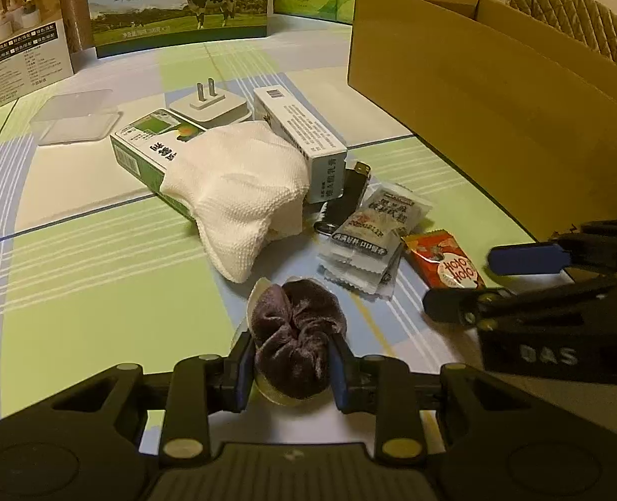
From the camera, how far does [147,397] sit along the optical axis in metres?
0.091

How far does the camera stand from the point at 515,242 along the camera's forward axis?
249 mm

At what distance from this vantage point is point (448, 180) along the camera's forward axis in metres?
0.293

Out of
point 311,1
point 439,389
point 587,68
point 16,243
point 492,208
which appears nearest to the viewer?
point 439,389

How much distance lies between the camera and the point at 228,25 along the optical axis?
47.1cm

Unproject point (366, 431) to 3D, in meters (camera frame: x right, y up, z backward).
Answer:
(0.027, -0.083, -0.158)

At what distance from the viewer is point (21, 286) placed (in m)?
0.192

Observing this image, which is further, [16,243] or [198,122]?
[198,122]

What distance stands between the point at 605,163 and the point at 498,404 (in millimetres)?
191

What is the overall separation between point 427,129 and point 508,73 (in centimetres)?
10.7

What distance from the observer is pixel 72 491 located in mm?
41

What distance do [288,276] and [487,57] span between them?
210mm

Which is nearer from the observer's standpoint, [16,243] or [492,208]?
[16,243]

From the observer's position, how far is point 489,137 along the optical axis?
25.6 cm

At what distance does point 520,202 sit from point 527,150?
0.043 meters

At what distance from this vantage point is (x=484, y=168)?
0.274 m

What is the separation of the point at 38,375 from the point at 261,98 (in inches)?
9.92

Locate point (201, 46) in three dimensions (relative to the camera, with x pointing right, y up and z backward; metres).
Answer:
(-0.151, 0.292, -0.465)

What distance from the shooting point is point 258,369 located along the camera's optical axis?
0.441 ft

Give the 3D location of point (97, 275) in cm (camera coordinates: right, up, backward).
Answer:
(-12.9, -1.5, -20.5)

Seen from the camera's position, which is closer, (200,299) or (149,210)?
(200,299)

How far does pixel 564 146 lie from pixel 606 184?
0.126ft

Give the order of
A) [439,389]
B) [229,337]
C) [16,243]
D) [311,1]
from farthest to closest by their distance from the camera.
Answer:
[311,1] → [16,243] → [229,337] → [439,389]
